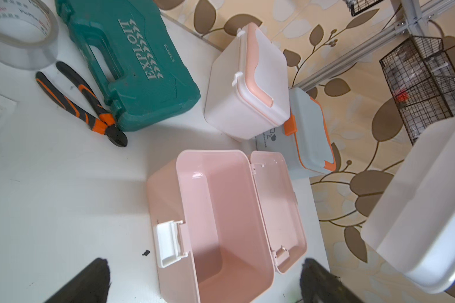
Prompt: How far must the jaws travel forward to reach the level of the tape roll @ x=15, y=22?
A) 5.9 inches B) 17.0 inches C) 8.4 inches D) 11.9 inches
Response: D

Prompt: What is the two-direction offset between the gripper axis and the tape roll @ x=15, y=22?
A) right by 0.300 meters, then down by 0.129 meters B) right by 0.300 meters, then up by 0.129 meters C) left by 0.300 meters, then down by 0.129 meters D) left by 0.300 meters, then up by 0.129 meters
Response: D

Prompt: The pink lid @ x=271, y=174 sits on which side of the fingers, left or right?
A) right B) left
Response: A

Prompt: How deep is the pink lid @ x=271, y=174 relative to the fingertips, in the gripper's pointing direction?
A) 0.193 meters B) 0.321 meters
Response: B

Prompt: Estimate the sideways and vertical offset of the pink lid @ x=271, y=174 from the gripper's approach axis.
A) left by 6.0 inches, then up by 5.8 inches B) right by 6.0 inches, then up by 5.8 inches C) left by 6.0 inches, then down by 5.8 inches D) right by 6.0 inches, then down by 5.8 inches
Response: D

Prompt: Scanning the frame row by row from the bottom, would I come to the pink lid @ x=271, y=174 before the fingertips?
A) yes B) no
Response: B

